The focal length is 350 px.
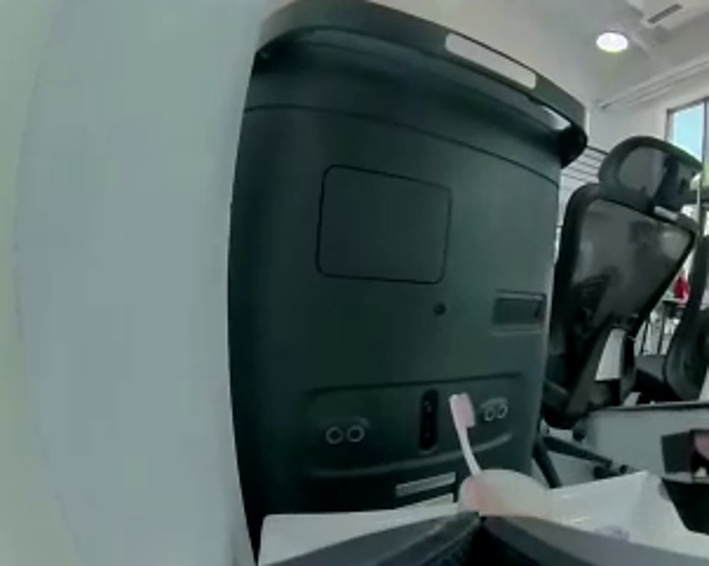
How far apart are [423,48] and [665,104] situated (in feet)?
22.57

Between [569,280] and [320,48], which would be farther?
[569,280]

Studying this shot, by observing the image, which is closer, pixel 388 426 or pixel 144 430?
pixel 144 430

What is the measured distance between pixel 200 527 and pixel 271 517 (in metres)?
0.10

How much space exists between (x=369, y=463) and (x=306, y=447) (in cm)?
8.7

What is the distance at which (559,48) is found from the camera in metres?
4.85

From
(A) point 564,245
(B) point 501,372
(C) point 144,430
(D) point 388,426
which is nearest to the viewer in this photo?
(C) point 144,430

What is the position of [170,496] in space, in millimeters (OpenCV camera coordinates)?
(-124, 126, 201)

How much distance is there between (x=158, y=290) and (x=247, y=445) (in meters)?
0.28

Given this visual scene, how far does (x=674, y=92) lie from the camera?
3.98m

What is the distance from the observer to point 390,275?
0.43 m

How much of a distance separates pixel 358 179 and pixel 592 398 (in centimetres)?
90.8

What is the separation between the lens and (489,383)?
483mm

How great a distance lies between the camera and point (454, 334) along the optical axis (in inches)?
17.93

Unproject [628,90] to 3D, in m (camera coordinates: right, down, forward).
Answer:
(4.251, -3.503, 4.546)

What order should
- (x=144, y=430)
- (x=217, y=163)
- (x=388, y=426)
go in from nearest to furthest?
1. (x=144, y=430)
2. (x=217, y=163)
3. (x=388, y=426)

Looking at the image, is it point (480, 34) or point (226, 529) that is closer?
point (226, 529)

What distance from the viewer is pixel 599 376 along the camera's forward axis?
32.36 inches

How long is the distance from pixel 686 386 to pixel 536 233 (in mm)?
1042

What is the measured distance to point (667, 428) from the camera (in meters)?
0.11

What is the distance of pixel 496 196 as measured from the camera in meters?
0.46

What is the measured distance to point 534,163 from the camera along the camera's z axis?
0.48 metres

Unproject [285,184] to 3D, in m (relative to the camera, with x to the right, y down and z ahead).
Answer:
(-0.077, -0.107, 0.402)
